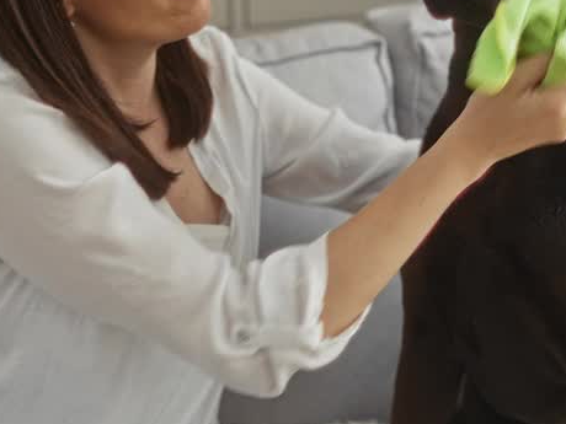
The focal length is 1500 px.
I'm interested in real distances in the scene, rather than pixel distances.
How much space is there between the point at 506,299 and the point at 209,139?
32 cm

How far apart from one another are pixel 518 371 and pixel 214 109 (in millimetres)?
390

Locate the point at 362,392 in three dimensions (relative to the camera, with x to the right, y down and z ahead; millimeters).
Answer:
(95, 217, 1801)

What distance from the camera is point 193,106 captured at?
144 centimetres

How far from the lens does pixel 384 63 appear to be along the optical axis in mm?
1876

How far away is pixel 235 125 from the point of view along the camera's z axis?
4.86 feet

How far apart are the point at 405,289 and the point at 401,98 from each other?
1.56ft

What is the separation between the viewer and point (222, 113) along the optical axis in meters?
1.49

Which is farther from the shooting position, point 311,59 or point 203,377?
point 311,59

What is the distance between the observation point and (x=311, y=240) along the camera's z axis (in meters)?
1.74

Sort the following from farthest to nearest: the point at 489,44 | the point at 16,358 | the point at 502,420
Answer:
the point at 502,420 → the point at 16,358 → the point at 489,44

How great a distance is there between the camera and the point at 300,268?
120 centimetres

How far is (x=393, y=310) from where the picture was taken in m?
1.80

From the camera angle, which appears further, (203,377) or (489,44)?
(203,377)

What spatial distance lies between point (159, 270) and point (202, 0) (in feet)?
0.86

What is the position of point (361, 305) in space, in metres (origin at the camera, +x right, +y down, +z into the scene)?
(0.06, 0.08, 1.21)

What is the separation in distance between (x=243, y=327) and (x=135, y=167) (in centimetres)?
19

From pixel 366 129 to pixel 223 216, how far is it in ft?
0.73

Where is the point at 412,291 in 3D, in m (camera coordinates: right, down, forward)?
(0.13, 0.08, 1.45)

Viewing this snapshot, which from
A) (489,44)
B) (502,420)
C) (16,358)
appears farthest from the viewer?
(502,420)

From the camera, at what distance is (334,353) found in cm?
124

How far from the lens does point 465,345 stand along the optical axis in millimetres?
1438

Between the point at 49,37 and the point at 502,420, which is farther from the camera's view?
the point at 502,420
